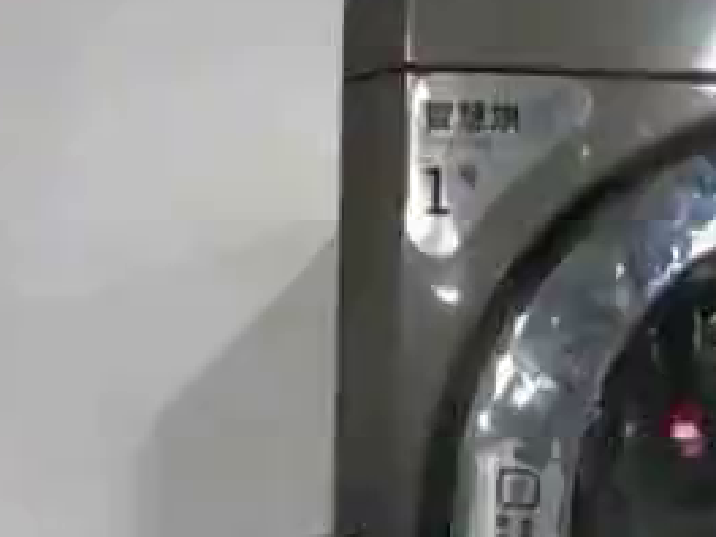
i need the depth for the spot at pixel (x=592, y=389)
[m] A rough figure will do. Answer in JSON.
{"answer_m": 0.53}
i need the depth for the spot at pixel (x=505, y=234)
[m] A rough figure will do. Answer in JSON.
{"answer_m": 0.58}
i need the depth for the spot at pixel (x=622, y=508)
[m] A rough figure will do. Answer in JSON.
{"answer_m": 0.59}
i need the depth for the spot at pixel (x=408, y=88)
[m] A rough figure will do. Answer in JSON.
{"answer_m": 0.61}
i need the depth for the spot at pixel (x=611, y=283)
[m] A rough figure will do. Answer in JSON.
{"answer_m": 0.55}
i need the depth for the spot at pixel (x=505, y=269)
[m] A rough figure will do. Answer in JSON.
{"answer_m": 0.58}
